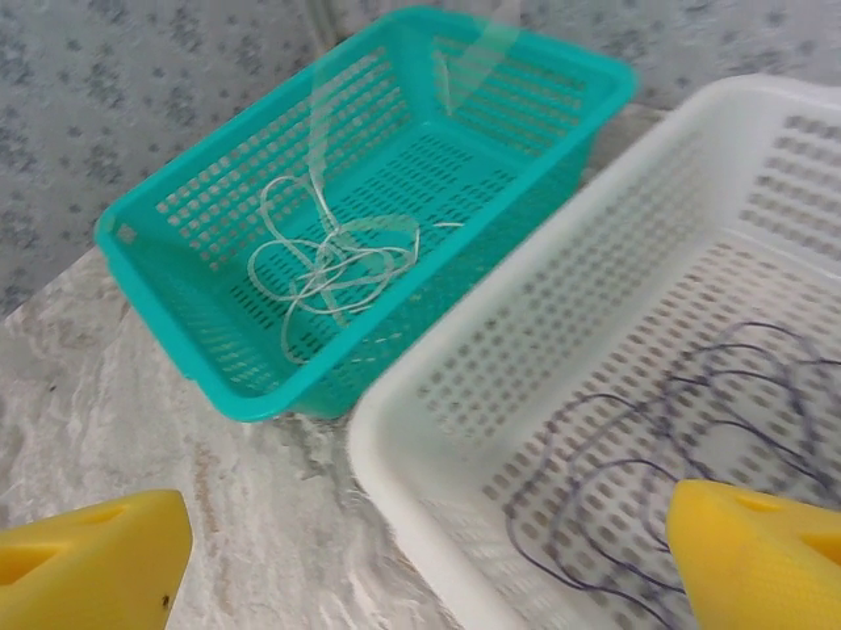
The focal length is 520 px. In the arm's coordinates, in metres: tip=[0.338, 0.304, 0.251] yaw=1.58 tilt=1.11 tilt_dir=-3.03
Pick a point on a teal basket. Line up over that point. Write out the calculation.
Teal basket: pixel (489, 163)
Spot straight below the gripper: (502, 608)
Error right in the picture ≈ 0.020 m (measured parallel to the ground, though from here the point appears left of the landing spot)
Error up in the picture ≈ 0.375 m
Picture right, in the arm's axes = (cos(yaw), sin(yaw)) = (cos(1.58), sin(1.58)) = (-0.009, 1.000)
Picture up, in the arm's axes = (-sin(yaw), cos(yaw)) = (-1.000, -0.009)
Move = error right × picture right + error up × picture up = 0.020 × (-0.009, 1.000) + 0.375 × (-1.000, -0.009) = (-0.375, 0.017) m
Target = tip + move = (0.338, 0.304) + (-0.375, 0.017) = (-0.037, 0.321) m
Length of the move = √((-0.375)² + 0.017²) = 0.375 m
Lined up before moving (within 0.02 m)? 0.375 ≥ 0.02, so no
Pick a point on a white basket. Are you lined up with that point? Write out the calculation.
White basket: pixel (707, 230)
Spot straight below the gripper: (502, 608)
Error right in the picture ≈ 0.167 m
Error up in the picture ≈ 0.241 m
Picture right, in the arm's axes = (cos(yaw), sin(yaw)) = (cos(1.58), sin(1.58)) = (-0.009, 1.000)
Picture up, in the arm's axes = (-sin(yaw), cos(yaw)) = (-1.000, -0.009)
Move = error right × picture right + error up × picture up = 0.167 × (-0.009, 1.000) + 0.241 × (-1.000, -0.009) = (-0.243, 0.165) m
Target = tip + move = (0.338, 0.304) + (-0.243, 0.165) = (0.095, 0.469) m
Length of the move = √((-0.243)² + 0.165²) = 0.294 m
Lined up (within 0.02 m)? 0.294 ≥ 0.02, so no
